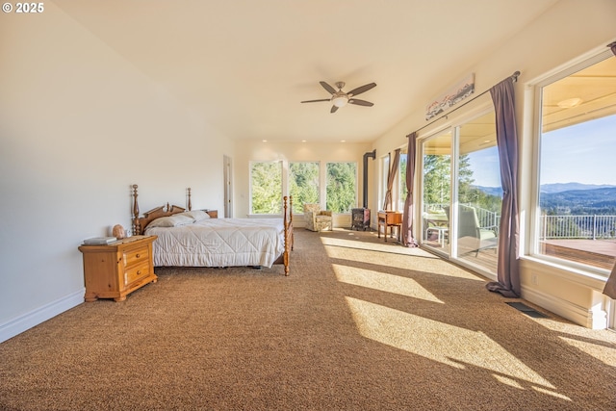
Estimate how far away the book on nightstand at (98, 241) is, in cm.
253.5
